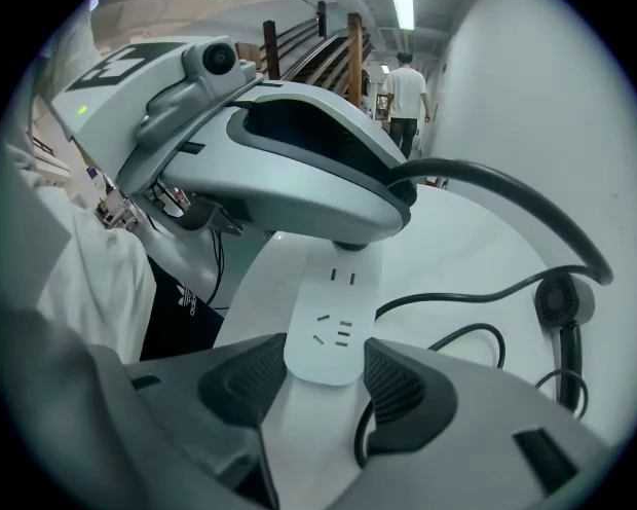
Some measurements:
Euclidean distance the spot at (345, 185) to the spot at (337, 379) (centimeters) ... 9
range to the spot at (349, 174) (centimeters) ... 6
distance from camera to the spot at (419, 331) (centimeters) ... 12
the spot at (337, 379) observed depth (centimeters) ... 7
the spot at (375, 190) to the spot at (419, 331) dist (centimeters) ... 14
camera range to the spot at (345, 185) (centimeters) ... 6
